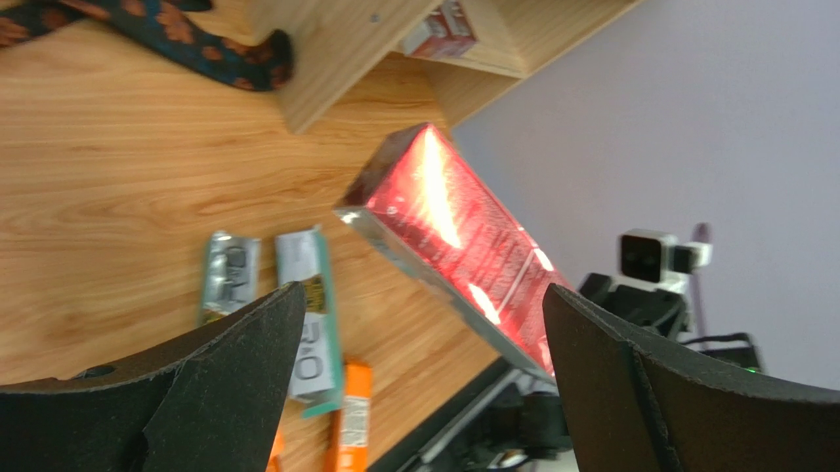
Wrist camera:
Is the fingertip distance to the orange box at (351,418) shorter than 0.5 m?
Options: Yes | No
Yes

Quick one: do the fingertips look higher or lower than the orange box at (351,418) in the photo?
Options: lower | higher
higher

